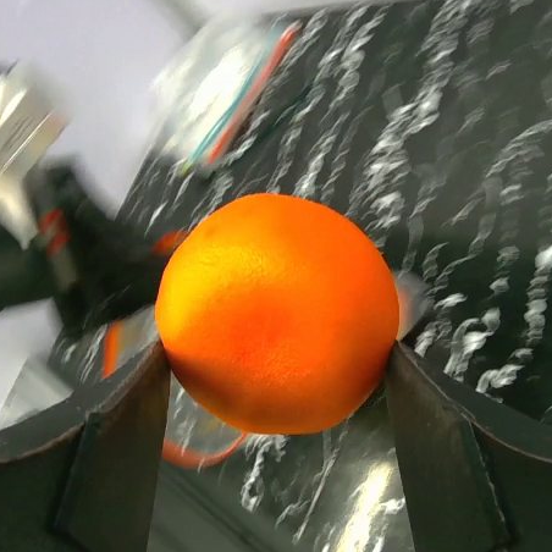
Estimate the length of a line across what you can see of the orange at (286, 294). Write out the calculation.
Physical size: about 7.0 cm
Endpoints: (279, 194), (297, 434)
Size in the image = sqrt((297 - 279)^2 + (434 - 194)^2) = 241 px
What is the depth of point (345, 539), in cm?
46.7
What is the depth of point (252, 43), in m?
0.803
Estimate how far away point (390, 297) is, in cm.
13.8
